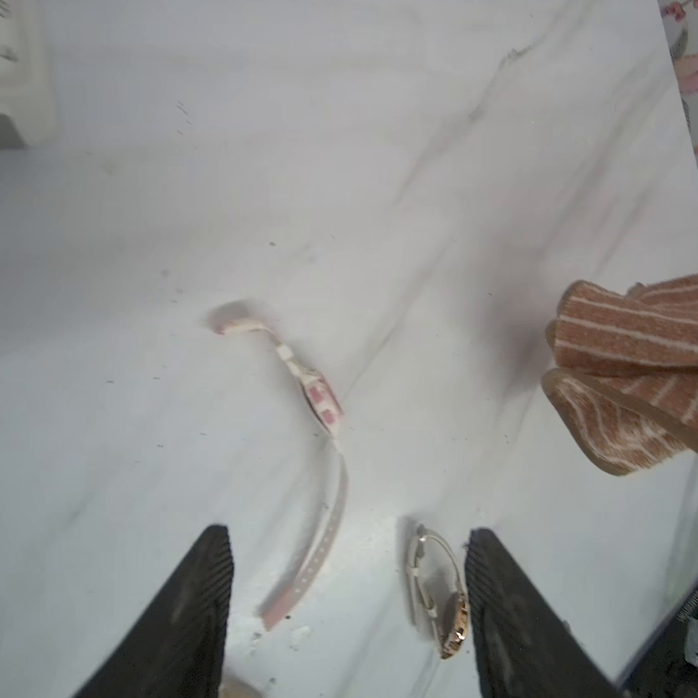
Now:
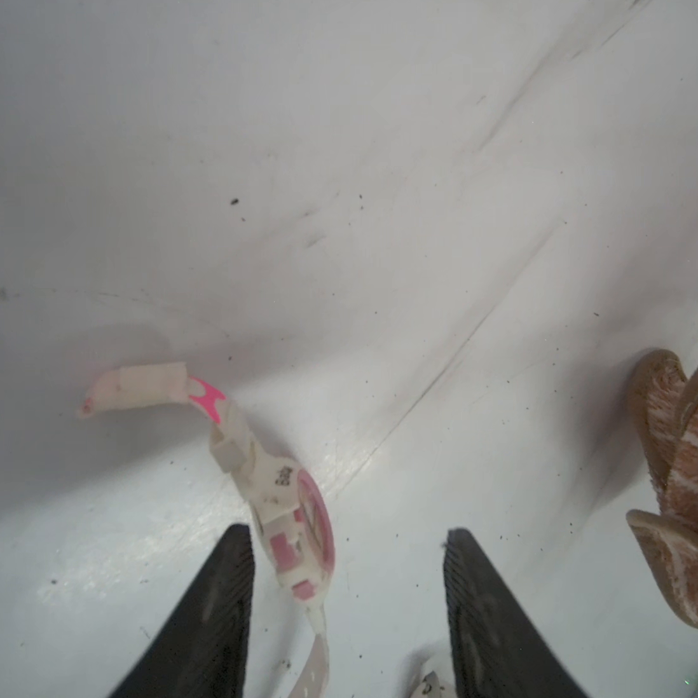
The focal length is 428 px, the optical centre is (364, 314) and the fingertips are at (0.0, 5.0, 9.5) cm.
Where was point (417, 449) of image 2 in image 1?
[386, 375]
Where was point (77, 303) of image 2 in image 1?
[204, 292]
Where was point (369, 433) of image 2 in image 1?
[356, 363]
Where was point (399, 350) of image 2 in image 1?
[365, 317]
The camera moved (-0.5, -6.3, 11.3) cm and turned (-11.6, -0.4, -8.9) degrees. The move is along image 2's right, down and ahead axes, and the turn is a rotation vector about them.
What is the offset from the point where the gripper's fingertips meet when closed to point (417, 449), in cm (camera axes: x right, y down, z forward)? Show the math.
In image 1: (386, 375)
Lens distortion: small
Corrected for the turn = (386, 375) rotated by (11.6, 0.4, 8.9) degrees = (386, 291)
Disparity in y = 291 − 449 = -158 px
Pixels from centre = 291 − 314 = -23 px
Depth = (focal length × move down − pixels from centre × move ahead) ÷ disparity = (428 × (-6.3) − (-23) × 11.3) ÷ (-158) = (-2696.4 − (-259.9)) ÷ (-158) = -2436.5 ÷ (-158) = 15.4 cm
Right of the camera ≈ 1.9 cm
Down from the camera ≈ 4.5 cm
Offset = (right, down, depth) − fingertips = (1.9, 4.5, 15.4) − (0.0, 5.0, 9.5) = (1.9, -0.5, 5.9) cm
Between the fingers? no
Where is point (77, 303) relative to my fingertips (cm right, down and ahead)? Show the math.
In image 1: (204, 292)
Lens distortion: small
Corrected for the turn = (204, 292) rotated by (11.6, 0.4, 8.9) degrees = (214, 178)
Disparity in x = 214 − 77 = 137 px
Pixels from centre = 214 − 364 = -150 px
Depth = (focal length × move right − pixels from centre × move ahead) ÷ disparity = (428 × (-0.5) − (-150) × 11.3) ÷ 137 = (-214 − (-1695)) ÷ 137 = 1481 ÷ 137 = 10.8 cm
Right of the camera = (x − centre x) × depth ÷ focal length = (77 − 364) × 10.8 ÷ 428 = -7.2 cm
Down from the camera = (y − centre y) × depth ÷ focal length = (303 − 314) × 10.8 ÷ 428 = -0.3 cm
Offset = (right, down, depth) − fingertips = (-7.2, -0.3, 10.8) − (0.0, 5.0, 9.5) = (-7.2, -5.3, 1.3) cm
Between the fingers? no
